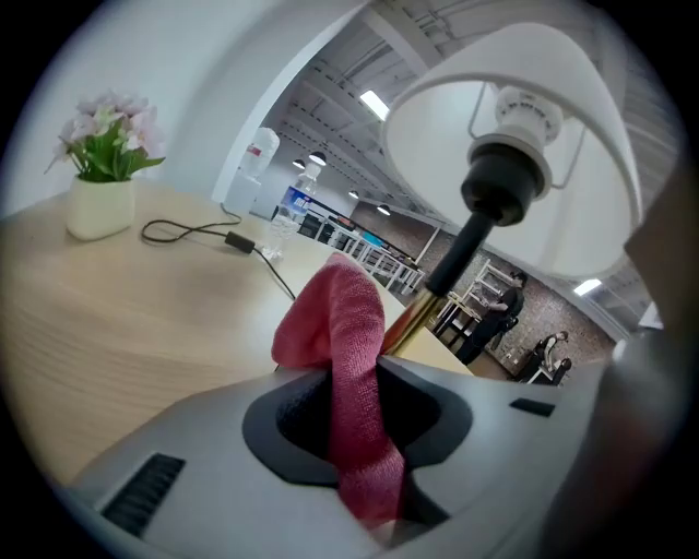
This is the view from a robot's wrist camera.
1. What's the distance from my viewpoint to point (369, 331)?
It's 9.6 cm away.
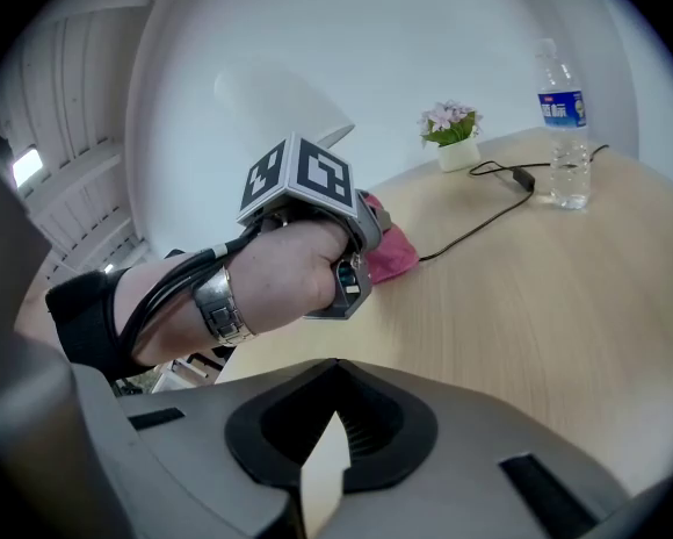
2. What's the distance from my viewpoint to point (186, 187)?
It's 89.1 cm away.
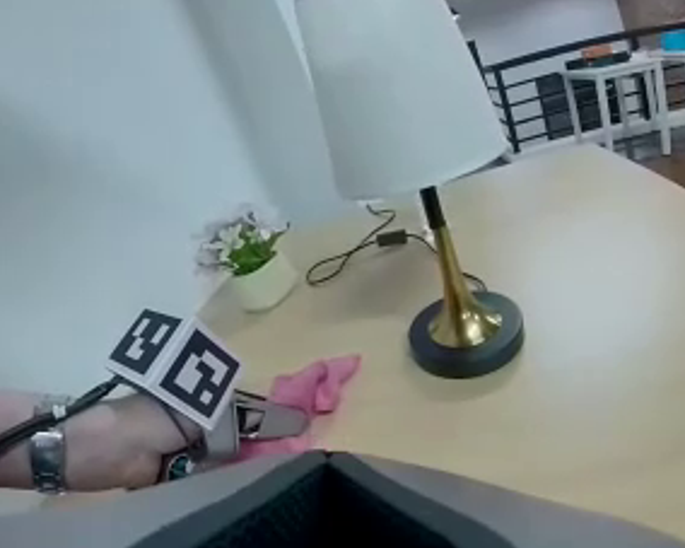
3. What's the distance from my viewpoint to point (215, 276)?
It's 92.5 cm away.
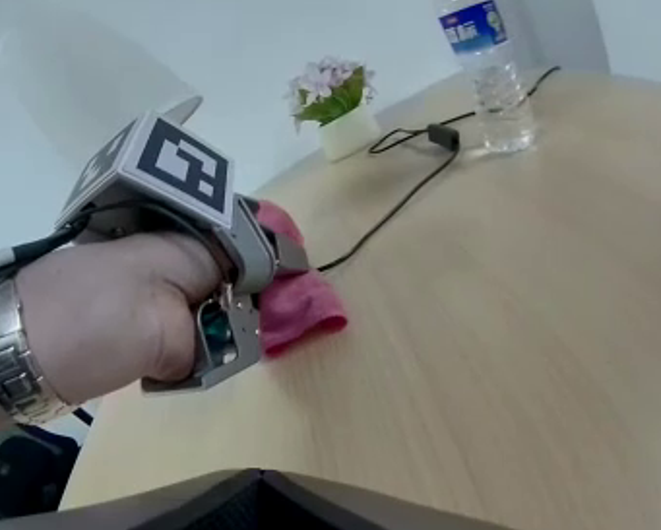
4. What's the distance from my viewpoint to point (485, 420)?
It's 13.8 cm away.
